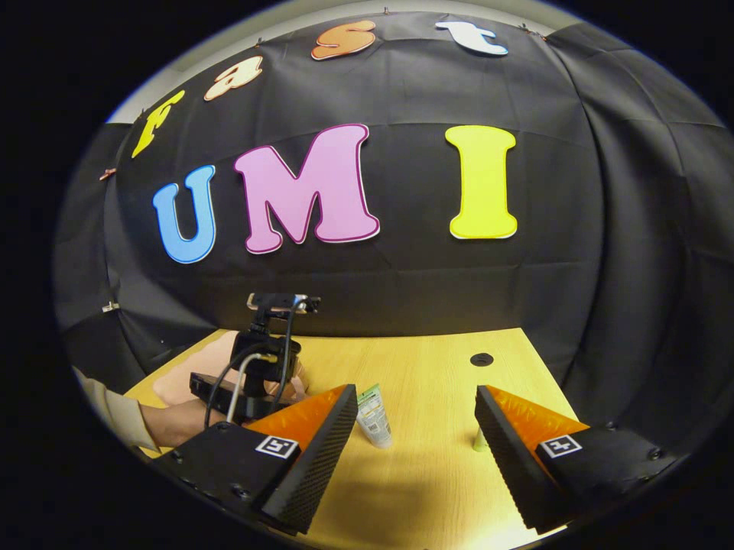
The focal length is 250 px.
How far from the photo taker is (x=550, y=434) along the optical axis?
0.192ft

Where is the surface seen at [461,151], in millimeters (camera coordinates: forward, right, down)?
(455, 196, -318)

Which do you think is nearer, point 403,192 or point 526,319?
point 403,192

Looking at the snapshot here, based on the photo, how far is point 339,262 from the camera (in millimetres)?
591

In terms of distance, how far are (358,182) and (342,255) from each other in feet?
0.639

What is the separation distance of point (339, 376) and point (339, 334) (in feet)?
0.614

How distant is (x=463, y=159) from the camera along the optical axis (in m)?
0.461

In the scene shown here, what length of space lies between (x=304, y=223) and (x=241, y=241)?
0.199 metres

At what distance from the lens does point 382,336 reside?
68.7 cm

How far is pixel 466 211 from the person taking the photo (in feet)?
1.635

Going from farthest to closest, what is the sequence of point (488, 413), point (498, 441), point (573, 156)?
point (573, 156), point (488, 413), point (498, 441)

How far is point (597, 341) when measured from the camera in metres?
0.458

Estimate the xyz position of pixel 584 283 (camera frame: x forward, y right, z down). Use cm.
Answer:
(48.8, 60.3, 2.1)

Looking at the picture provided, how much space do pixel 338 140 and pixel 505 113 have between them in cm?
41.4

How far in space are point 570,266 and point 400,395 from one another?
56.9 centimetres

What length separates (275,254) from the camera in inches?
23.76

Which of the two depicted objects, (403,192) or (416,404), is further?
(403,192)

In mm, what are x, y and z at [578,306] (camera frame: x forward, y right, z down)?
(510, 604, 103)

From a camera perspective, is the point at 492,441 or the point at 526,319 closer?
the point at 492,441

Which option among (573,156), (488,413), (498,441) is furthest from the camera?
(573,156)

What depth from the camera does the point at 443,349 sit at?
1.890ft

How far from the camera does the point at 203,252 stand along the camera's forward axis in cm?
62.4

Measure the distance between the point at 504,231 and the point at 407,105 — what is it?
0.417m
